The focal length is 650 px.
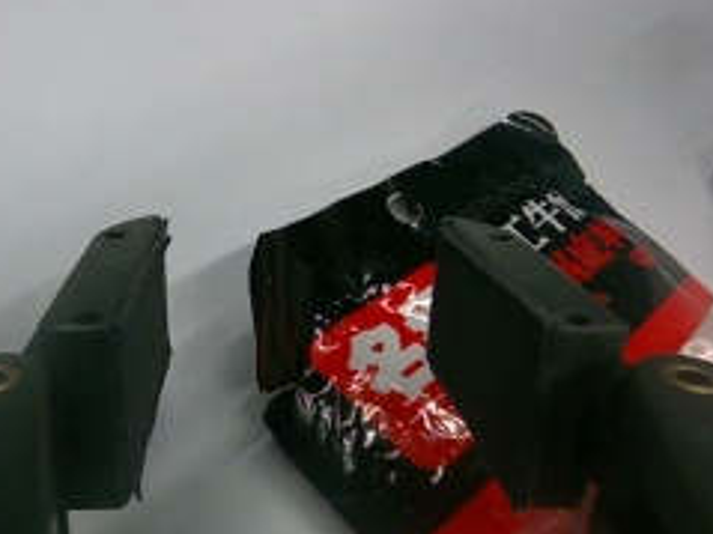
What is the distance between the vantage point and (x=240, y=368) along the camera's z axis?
0.393 ft

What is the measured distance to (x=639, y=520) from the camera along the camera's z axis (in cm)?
6.8

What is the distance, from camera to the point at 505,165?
0.171 m

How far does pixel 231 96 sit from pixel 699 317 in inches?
4.71

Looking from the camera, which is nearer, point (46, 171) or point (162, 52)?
point (46, 171)

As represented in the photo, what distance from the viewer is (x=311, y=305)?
0.119 meters

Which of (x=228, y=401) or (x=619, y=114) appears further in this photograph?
(x=619, y=114)

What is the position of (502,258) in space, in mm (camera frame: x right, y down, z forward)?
(20, -1, 95)

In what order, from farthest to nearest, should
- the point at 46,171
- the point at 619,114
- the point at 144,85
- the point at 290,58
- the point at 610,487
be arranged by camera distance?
the point at 619,114
the point at 290,58
the point at 144,85
the point at 46,171
the point at 610,487

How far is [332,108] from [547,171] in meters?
0.057

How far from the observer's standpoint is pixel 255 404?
11.7cm

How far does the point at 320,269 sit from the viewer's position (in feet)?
0.412

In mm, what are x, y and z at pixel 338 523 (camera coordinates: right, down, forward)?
(-3, 44, 110)

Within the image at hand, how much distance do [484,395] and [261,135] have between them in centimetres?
9.1

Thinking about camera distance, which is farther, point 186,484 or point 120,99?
point 120,99

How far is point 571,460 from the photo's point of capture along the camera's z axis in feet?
0.267

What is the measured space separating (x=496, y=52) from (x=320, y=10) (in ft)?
0.191

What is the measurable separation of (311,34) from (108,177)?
8.1 centimetres

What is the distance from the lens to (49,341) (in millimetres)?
69

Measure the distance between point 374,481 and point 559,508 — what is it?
0.033 m

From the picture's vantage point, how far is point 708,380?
76 mm

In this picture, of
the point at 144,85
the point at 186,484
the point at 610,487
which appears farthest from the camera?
the point at 144,85

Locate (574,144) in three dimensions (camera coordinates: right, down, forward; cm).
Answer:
(6.2, -3.5, 20.0)
